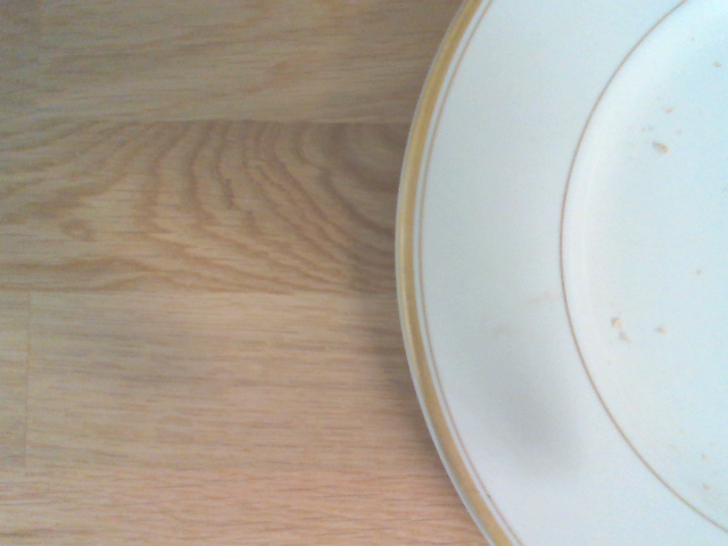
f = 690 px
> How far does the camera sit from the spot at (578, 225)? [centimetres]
19.1 centimetres
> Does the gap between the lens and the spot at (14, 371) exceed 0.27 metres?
No
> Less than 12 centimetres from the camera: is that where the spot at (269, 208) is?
No
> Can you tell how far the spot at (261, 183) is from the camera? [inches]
8.1 inches
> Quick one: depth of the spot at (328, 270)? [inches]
8.0 inches
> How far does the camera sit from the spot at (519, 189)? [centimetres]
18.5 centimetres
